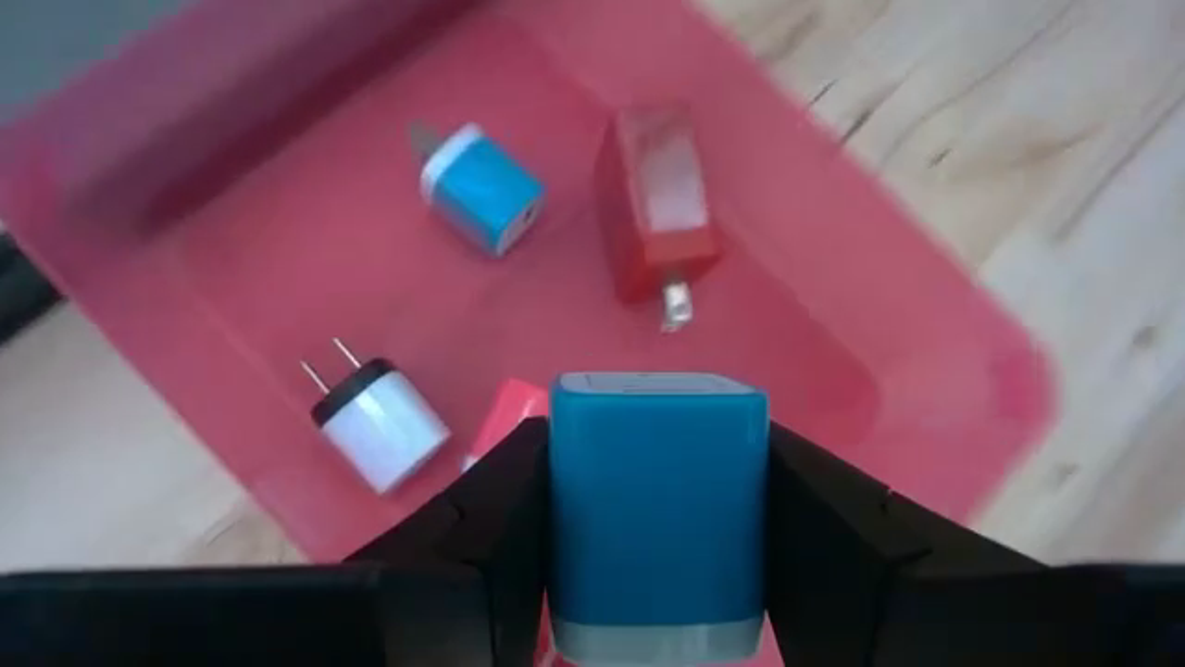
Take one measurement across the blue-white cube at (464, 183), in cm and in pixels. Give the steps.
True size ~ 3.0 cm
Edge pixels: (440, 212), (498, 145)
Apparent size = sqrt((498 - 440)**2 + (212 - 145)**2) = 89 px
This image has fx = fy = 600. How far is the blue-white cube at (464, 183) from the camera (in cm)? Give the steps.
Depth = focal length * true size / apparent size = 600 * 3.0 / 89 = 20.2 cm
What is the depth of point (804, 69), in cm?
26.0
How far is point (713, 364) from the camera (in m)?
0.232
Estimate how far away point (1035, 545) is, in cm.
23.6
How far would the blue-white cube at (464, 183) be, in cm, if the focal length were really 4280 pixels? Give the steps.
Depth = focal length * true size / apparent size = 4280 * 3.0 / 89 = 144.3 cm
